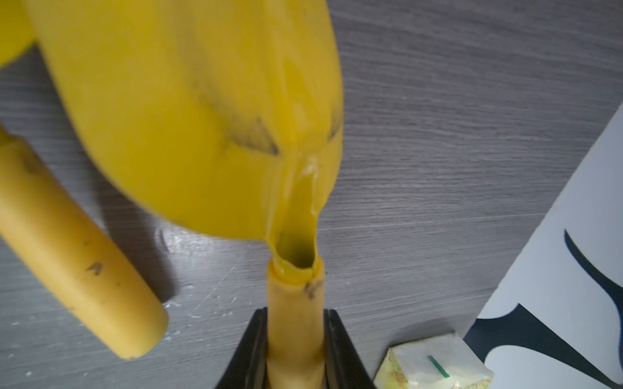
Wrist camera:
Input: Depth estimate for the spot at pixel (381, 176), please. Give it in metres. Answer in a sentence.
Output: In camera coordinates, the spot at pixel (381, 176) has a depth of 0.128 meters.
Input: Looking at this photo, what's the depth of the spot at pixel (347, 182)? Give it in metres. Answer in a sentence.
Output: Judging by eye, the spot at pixel (347, 182) is 0.124 meters from the camera.
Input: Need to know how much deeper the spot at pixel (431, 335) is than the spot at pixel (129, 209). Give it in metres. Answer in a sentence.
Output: From the viewpoint, the spot at pixel (431, 335) is farther than the spot at pixel (129, 209) by approximately 0.128 meters.
